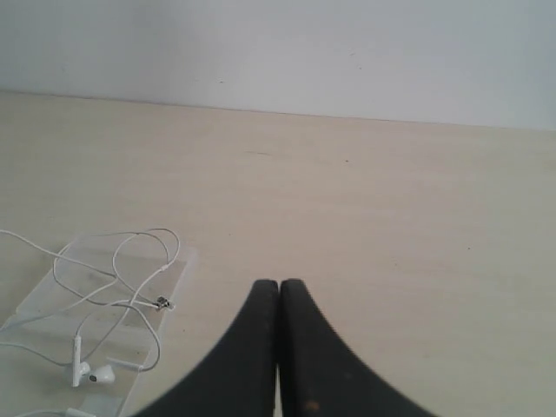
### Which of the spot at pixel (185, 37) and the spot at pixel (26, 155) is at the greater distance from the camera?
spot at pixel (185, 37)

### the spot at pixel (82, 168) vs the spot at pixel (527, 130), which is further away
spot at pixel (527, 130)

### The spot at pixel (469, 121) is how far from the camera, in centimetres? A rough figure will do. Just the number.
67

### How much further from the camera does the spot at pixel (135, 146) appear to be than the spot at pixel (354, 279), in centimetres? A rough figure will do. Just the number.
19

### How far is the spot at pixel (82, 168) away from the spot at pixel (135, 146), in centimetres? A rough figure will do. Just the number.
8

